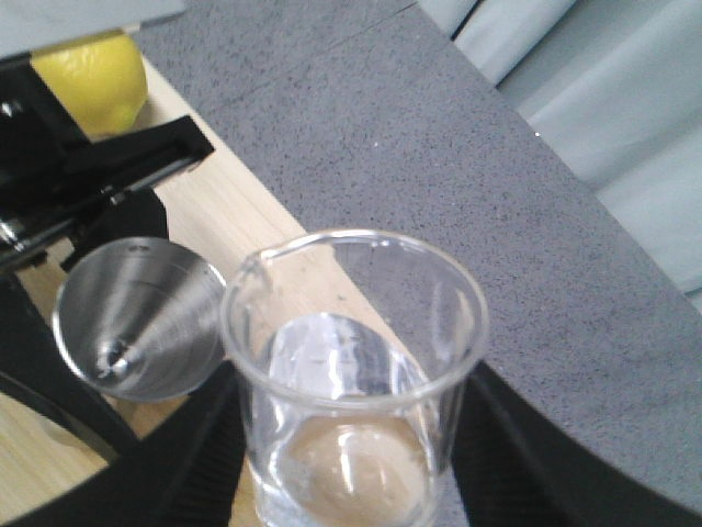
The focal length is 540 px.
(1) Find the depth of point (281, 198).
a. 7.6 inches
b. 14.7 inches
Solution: b
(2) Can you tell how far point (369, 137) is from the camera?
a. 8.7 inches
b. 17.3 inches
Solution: b
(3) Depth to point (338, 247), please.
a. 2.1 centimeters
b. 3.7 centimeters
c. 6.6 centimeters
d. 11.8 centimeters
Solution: d
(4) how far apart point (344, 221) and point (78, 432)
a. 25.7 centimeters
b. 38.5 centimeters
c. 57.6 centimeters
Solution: a
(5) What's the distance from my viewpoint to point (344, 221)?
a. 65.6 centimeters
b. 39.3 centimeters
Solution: b
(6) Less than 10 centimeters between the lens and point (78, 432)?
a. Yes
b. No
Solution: b
